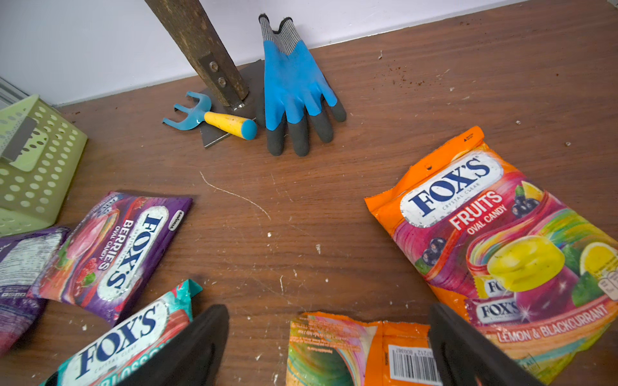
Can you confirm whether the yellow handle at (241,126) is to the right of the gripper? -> No
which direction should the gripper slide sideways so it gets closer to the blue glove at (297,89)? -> Left
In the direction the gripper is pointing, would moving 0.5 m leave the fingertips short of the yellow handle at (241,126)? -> No
